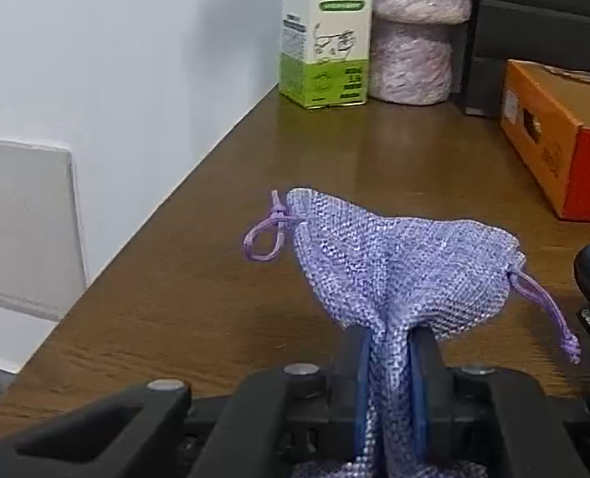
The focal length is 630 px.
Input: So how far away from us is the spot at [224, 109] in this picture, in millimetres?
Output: Around 830 millimetres.
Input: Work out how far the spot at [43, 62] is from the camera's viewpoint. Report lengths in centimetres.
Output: I'd estimate 85.9 centimetres.
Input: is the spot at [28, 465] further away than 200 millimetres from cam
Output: No.
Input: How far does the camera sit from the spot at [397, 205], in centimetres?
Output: Roughly 43.2 centimetres.
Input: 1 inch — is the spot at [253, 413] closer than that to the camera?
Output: No.
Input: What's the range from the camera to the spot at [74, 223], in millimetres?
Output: About 968 millimetres.
